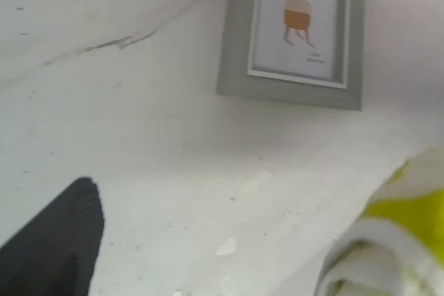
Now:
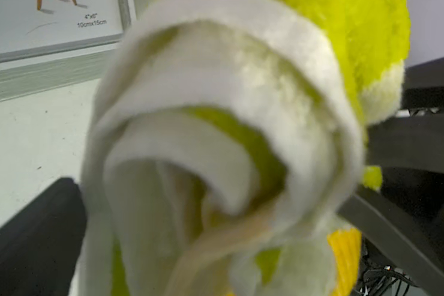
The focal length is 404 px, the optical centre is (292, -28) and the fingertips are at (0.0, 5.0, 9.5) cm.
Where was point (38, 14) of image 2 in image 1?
[284, 43]
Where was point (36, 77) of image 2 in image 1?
[274, 88]
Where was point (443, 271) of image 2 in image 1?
out of view
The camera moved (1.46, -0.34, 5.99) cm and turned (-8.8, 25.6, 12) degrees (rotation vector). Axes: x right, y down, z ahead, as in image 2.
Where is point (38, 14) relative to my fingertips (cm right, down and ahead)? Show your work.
Match in image 1: (284, 43)
Lens distortion: small
Without the rotation = (284, 43) rotated by (8.8, -25.6, -12) degrees = (102, 4)
Disparity in x = 102 - 38 = 64 px
Pixels from centre = 102 - 292 = -190 px
Depth = (focal length * move right - pixels from centre * move ahead) / disparity = (404 * 1.46 - (-190) * 5.99) / 64 = (589.84 - (-1138.1)) / 64 = 1727.94 / 64 = 27.0 cm
Right of the camera: about -17.0 cm
Down from the camera: about 2.6 cm
From the fingertips = (right, down, depth) - fingertips = (-17.0, 2.6, 27.0) - (0.0, 5.0, 9.5) = (-17.0, -2.4, 17.5) cm
Would the fingertips close on that exact spot? no
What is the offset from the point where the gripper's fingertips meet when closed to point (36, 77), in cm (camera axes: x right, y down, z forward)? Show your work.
Match in image 1: (274, 88)
Lens distortion: small
Without the rotation = (274, 88) rotated by (8.8, -25.6, -12) degrees = (103, 53)
Disparity in x = 103 - 36 = 67 px
Pixels from centre = 103 - 292 = -189 px
Depth = (focal length * move right - pixels from centre * move ahead) / disparity = (404 * 1.46 - (-189) * 5.99) / 67 = (589.84 - (-1132.11)) / 67 = 1721.95 / 67 = 25.7 cm
Right of the camera: about -16.3 cm
Down from the camera: about 6.3 cm
From the fingertips = (right, down, depth) - fingertips = (-16.3, 6.3, 25.7) - (0.0, 5.0, 9.5) = (-16.3, 1.3, 16.2) cm
Would the fingertips close on that exact spot? no
